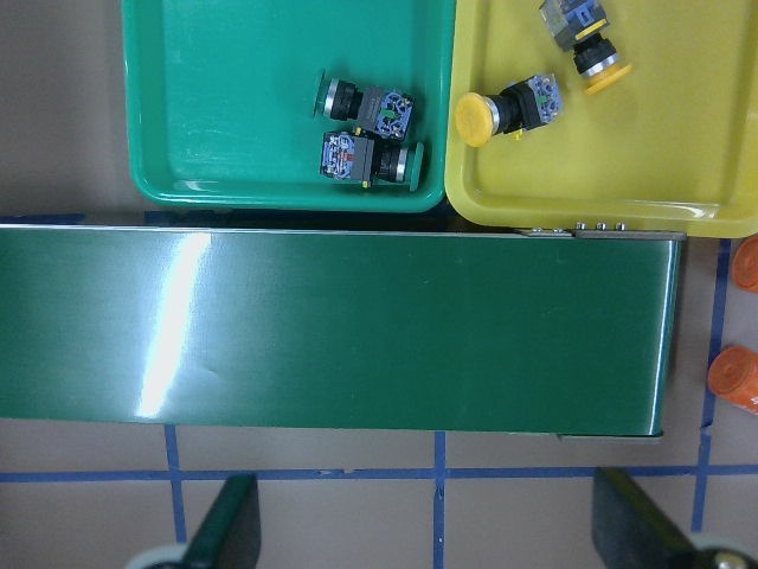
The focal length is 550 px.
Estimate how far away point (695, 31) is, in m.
0.428
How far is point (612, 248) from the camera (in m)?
0.388
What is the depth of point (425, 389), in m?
0.414
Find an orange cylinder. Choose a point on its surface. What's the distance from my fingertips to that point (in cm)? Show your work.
Where the fingertips would meet: pixel (421, 483), depth ~ 16.0 cm
Orange cylinder: pixel (732, 373), depth ~ 46.5 cm
Ahead = object depth - fingertip depth = 46.5 - 16.0 = 30.5 cm
Right of the fingertips ~ 28.6 cm
Down from the fingertips ~ 1.8 cm
Total distance = sqrt(ahead**2 + right**2 + down**2) = sqrt(30.5**2 + 28.6**2 + 1.8**2) = 41.9 cm
